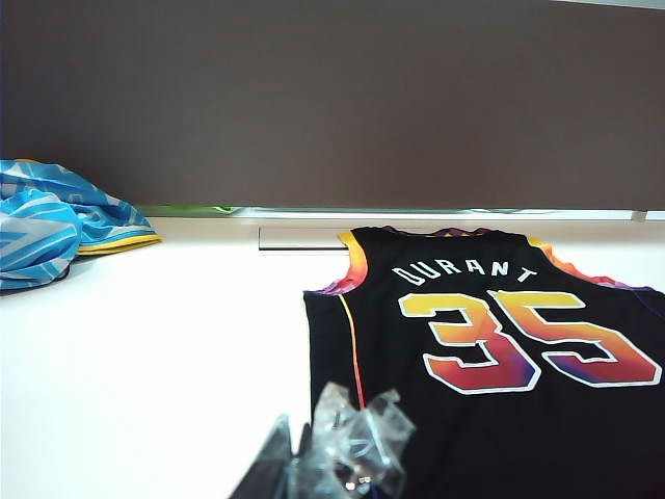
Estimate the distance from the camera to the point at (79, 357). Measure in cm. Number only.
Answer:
40.7
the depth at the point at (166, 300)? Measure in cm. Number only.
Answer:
50.5
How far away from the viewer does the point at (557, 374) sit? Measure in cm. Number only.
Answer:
41.9
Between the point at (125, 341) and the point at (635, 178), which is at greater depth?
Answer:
point at (635, 178)
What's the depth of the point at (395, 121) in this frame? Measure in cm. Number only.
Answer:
71.3
